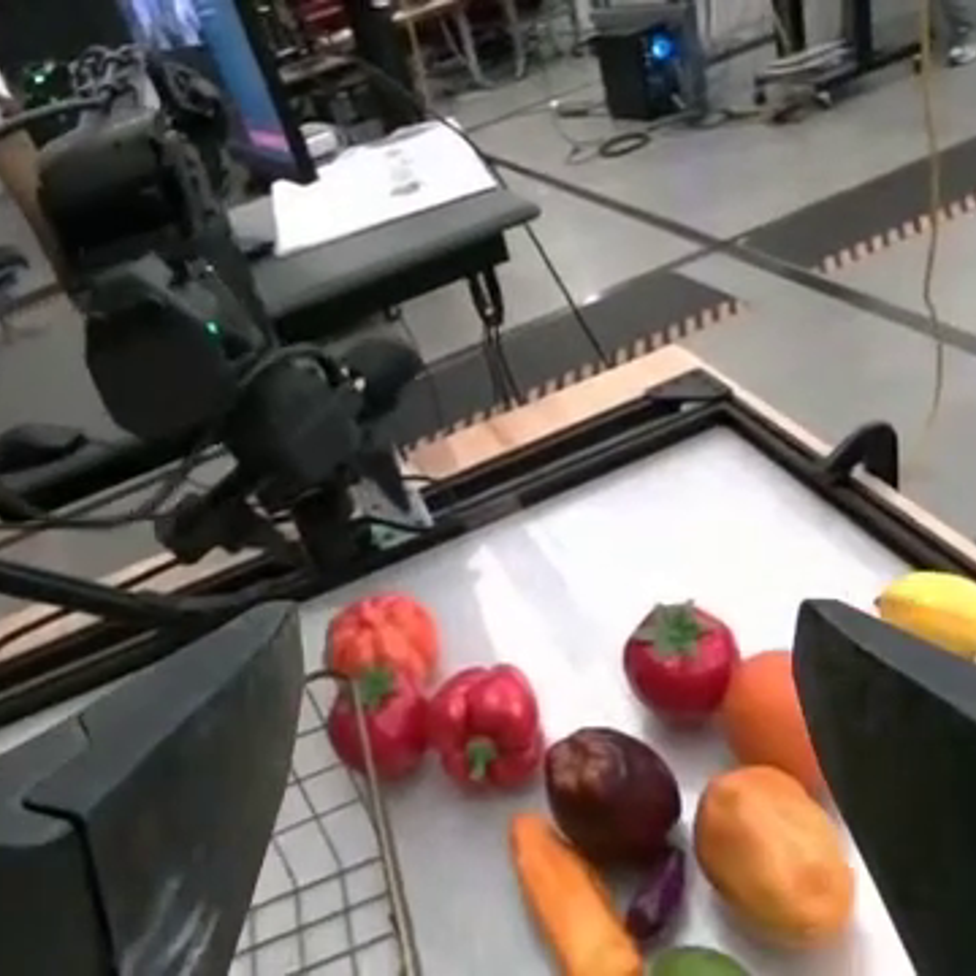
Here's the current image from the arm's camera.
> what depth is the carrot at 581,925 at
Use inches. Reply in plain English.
From the viewpoint of this photo, the carrot at 581,925 is 16.9 in away.
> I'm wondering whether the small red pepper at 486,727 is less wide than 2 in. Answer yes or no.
No
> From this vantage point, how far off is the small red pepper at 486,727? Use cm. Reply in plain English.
Relative to the camera, the small red pepper at 486,727 sits at a depth of 53.0 cm.
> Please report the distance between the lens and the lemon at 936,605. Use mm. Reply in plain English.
Measured from the camera, the lemon at 936,605 is 521 mm away.
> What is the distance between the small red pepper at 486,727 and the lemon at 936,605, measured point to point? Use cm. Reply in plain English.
The small red pepper at 486,727 and the lemon at 936,605 are 27.9 cm apart.
